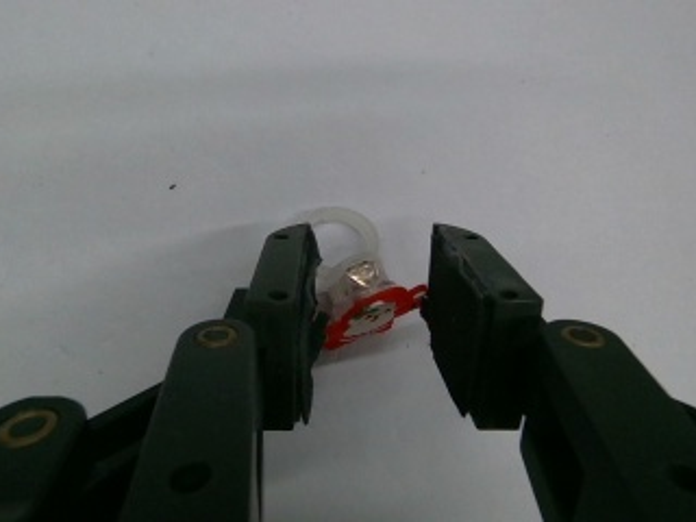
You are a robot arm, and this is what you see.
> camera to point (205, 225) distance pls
0.114 meters.
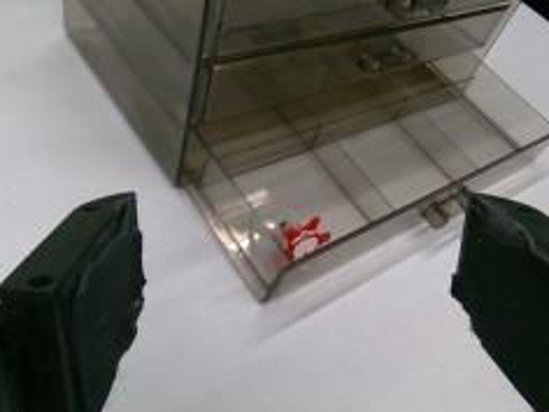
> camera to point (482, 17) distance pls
0.302 meters.
